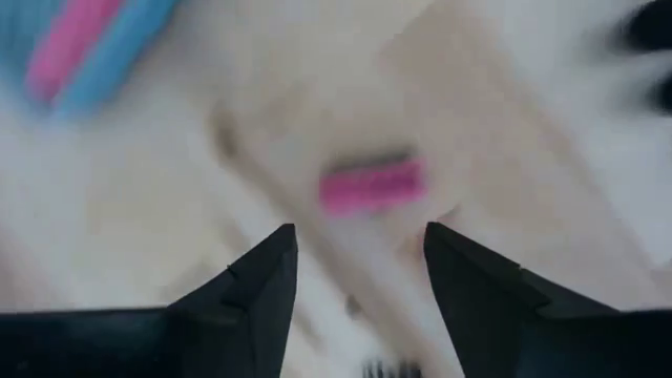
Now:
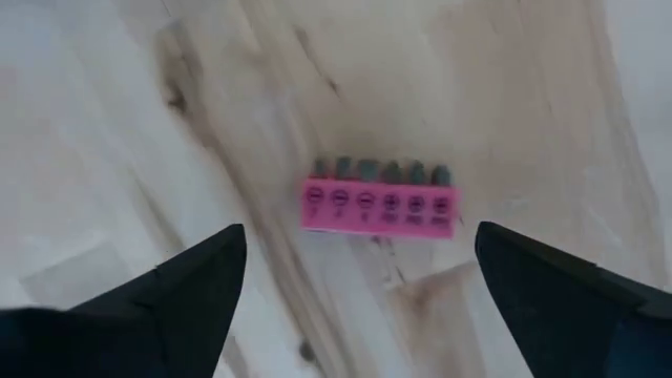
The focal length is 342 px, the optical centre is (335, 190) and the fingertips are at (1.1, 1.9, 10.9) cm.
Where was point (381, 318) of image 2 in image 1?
[401, 270]
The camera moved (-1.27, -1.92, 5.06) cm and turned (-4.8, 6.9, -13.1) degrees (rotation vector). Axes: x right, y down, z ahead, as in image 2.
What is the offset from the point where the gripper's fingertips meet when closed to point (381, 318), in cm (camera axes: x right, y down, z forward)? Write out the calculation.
Same point in image 1: (401, 270)
Lens distortion: small
With the camera's turn undone = (401, 270) rotated by (4.8, -6.9, 13.1) degrees = (343, 247)
Parallax in y = 247 − 318 = -71 px
Pixels from centre = 247 − 190 = 57 px
Depth = (focal length × move down − pixels from centre × move ahead) / parallax = (342 × (-1.92) − 57 × 5.06) / (-71) = (-656.64 − 288.42) / (-71) = -945.06 / (-71) = 13.3 cm
Right of the camera = (x − centre x) × depth / focal length = (381 − 335) × 13.3 / 342 = 1.8 cm
Down from the camera = (y − centre y) × depth / focal length = (318 − 190) × 13.3 / 342 = 5.0 cm
From the fingertips = (right, down, depth) − fingertips = (1.8, 5.0, 13.3) − (1.1, 1.9, 10.9) = (0.7, 3.1, 2.4) cm
Between the fingers? no
